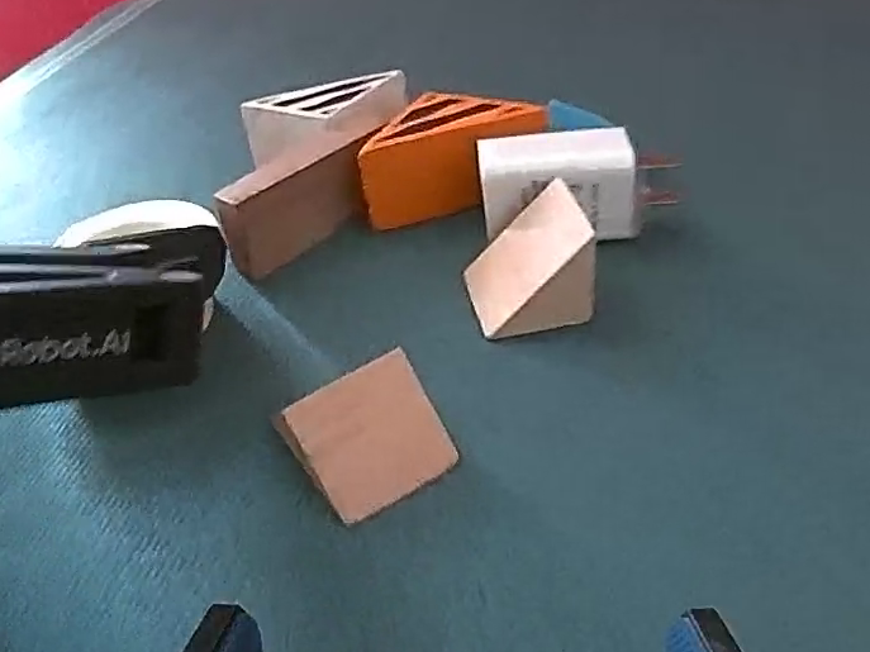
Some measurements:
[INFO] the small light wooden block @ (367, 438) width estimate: 3cm
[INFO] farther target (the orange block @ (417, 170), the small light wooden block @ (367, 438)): the orange block
